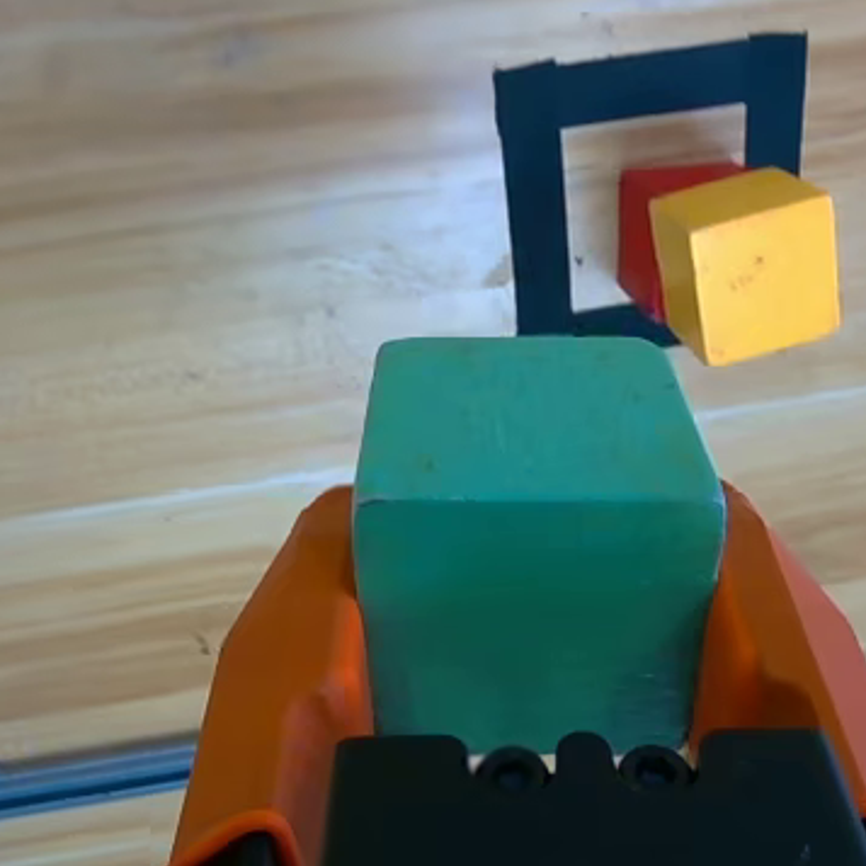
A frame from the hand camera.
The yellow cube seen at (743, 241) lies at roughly 25.0 centimetres from the camera.
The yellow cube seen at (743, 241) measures 4.6 centimetres across.
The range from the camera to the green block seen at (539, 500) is 10.2 centimetres.
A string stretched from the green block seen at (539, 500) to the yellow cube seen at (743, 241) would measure 17.4 centimetres.
